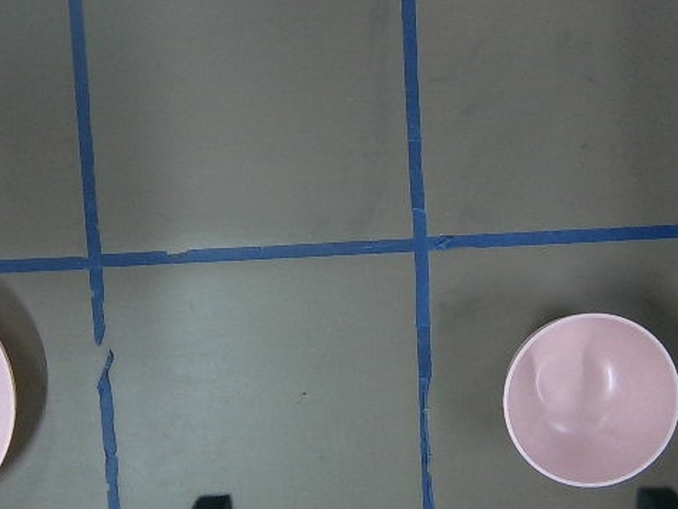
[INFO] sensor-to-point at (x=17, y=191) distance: 0.51 m
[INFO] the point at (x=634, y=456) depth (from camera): 0.46 m
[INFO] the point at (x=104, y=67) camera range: 0.50 m
